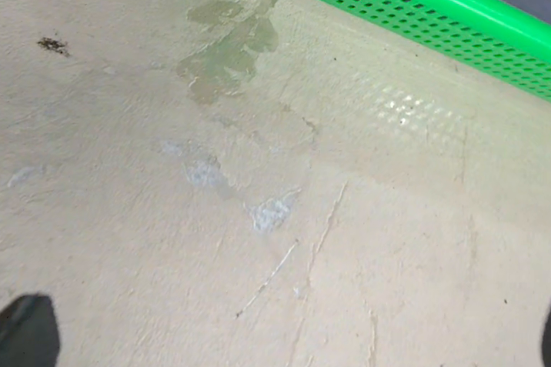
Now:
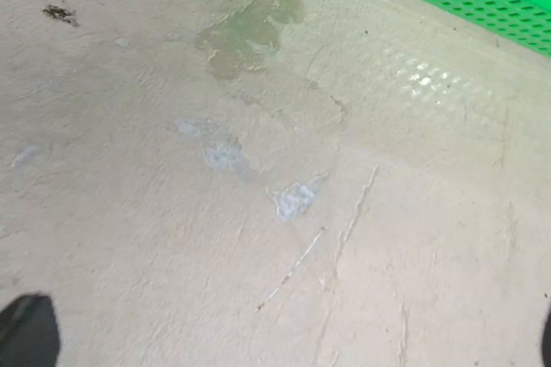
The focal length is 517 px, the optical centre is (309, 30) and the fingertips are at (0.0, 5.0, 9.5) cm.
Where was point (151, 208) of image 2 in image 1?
[137, 223]
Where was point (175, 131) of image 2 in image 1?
[159, 152]
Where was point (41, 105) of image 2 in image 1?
[35, 128]
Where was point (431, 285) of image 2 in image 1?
[398, 293]
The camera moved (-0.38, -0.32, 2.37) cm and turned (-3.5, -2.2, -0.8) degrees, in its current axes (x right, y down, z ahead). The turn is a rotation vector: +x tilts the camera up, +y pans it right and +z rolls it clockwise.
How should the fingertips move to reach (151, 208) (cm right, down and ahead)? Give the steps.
Match in image 1: (137, 223)
Lens distortion: small, but non-square pixels can throw off triangulation
Estimated depth ≈ 19.9 cm
Right of the camera ≈ -6.1 cm
Down from the camera ≈ 6.5 cm
Offset = (right, down, depth) - fingertips = (-6.1, 6.5, 19.9) - (0.0, 5.0, 9.5) = (-6.1, 1.5, 10.4) cm
If I closed now, would that point be between the fingertips? no
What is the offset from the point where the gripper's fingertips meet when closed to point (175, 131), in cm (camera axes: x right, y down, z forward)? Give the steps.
Match in image 1: (159, 152)
Lens distortion: small, but non-square pixels can throw off triangulation
Estimated depth ≈ 21.0 cm
Right of the camera ≈ -5.4 cm
Down from the camera ≈ 3.9 cm
Offset = (right, down, depth) - fingertips = (-5.4, 3.9, 21.0) - (0.0, 5.0, 9.5) = (-5.4, -1.1, 11.5) cm
If I closed now, would that point be between the fingertips? no
